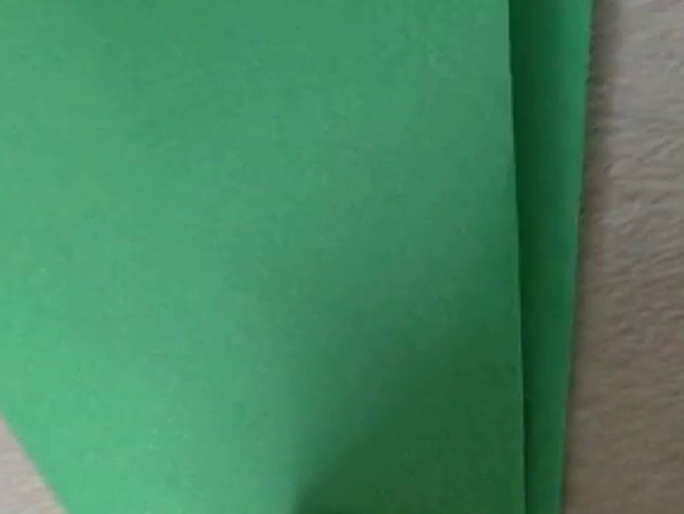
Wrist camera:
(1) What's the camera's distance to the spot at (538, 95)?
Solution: 6.6 centimetres
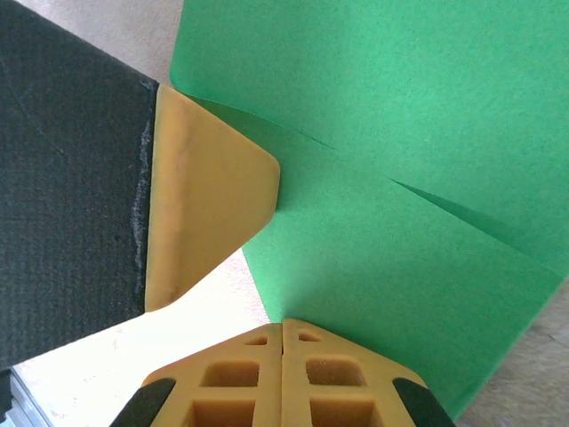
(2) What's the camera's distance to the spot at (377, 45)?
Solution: 6.7 centimetres
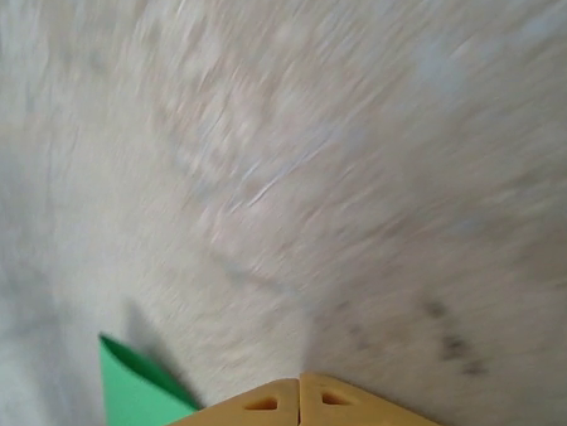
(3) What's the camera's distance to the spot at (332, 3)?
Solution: 6.9 centimetres
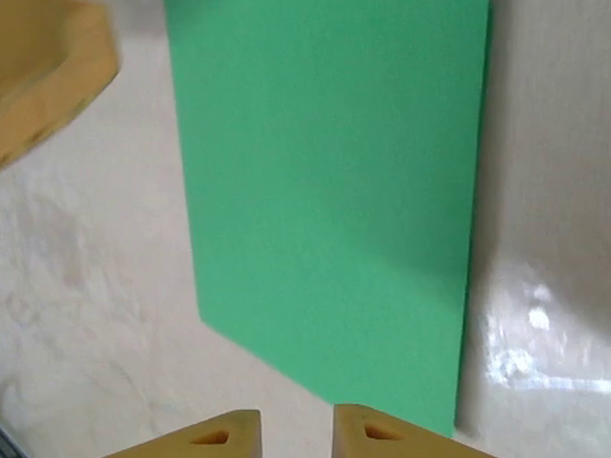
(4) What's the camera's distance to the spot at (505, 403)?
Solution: 11.9 centimetres
